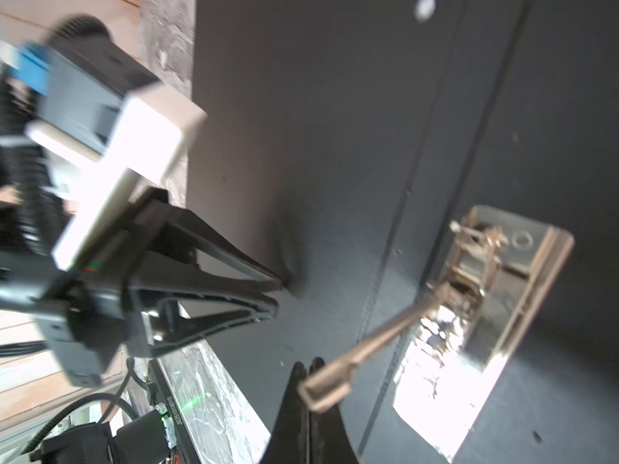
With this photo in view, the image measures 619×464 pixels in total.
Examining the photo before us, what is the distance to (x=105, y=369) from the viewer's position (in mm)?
128

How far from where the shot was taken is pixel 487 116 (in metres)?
0.094

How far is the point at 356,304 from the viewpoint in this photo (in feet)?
0.461

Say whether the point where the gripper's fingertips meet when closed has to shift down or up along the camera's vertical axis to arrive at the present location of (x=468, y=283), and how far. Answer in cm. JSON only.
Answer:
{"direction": "up", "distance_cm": 3.0}

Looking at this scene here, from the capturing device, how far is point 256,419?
225 millimetres

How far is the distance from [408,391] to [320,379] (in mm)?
66

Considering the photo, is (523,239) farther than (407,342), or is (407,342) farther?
(407,342)

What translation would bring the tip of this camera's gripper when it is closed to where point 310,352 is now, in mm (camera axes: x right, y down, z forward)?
(3, 24, 74)

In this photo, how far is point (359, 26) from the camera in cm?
12.4

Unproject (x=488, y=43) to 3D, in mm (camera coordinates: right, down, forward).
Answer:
(63, -62, 91)

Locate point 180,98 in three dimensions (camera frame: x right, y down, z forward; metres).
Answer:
(-0.054, -0.052, 0.106)

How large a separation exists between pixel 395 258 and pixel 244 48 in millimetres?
175

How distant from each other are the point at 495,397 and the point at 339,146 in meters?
0.121

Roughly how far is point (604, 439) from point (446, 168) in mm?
93

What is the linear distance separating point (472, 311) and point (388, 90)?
0.094m

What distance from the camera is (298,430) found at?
0.065 m

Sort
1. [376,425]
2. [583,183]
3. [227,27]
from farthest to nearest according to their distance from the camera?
[227,27], [376,425], [583,183]

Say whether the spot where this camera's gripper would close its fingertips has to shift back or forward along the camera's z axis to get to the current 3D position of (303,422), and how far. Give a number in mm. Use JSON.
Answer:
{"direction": "back", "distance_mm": 28}

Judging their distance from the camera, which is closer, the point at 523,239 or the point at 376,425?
the point at 523,239

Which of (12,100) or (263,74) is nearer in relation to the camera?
(12,100)

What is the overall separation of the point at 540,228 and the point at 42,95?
6.82 inches

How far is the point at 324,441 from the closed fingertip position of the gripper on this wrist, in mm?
35

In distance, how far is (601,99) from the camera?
0.248ft

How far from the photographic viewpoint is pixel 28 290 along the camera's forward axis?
0.126 meters

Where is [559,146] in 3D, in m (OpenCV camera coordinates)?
(0.078, -0.025, 0.082)

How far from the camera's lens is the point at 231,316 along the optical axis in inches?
6.26

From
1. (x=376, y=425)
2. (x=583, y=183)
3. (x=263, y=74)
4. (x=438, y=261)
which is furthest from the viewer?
(x=263, y=74)
